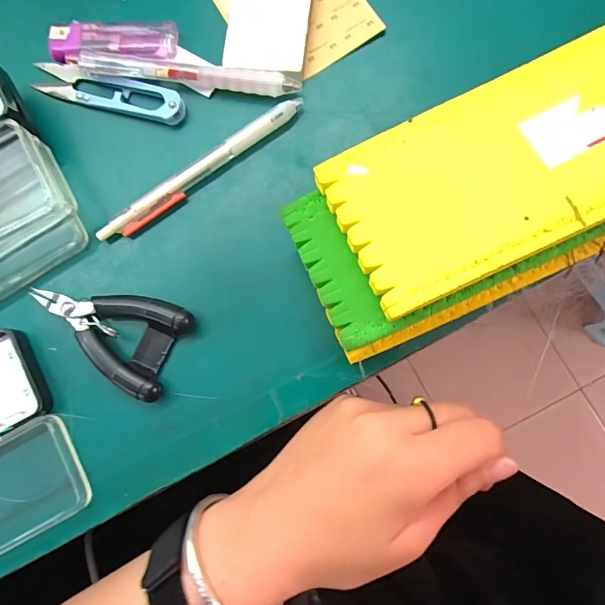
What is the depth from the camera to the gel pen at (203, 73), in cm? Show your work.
Edges: (77, 59), (300, 87)
True span across the line of sight ~ 13.4 cm
Span in the image = sqrt((300 - 77)**2 + (87 - 59)**2) = 225 px
Focal length ~ 410 px
Distance = focal length * true span / span in the image = 410 * 13.4 / 225 = 24.4 cm
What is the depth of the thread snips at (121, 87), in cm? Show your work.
Edges: (32, 84), (184, 120)
True span across the line of sight ~ 9.7 cm
Span in the image = sqrt((184 - 32)**2 + (120 - 84)**2) = 156 px
Distance = focal length * true span / span in the image = 410 * 9.7 / 156 = 25.5 cm
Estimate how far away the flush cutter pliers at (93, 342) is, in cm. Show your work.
Edges: (30, 289), (167, 358)
True span across the line of sight ~ 8.7 cm
Span in the image = sqrt((167 - 30)**2 + (358 - 289)**2) = 153 px
Distance = focal length * true span / span in the image = 410 * 8.7 / 153 = 23.3 cm
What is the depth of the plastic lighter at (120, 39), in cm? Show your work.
Edges: (48, 42), (178, 38)
True span across the line of sight ~ 8.1 cm
Span in the image = sqrt((178 - 48)**2 + (42 - 38)**2) = 130 px
Distance = focal length * true span / span in the image = 410 * 8.1 / 130 = 25.5 cm
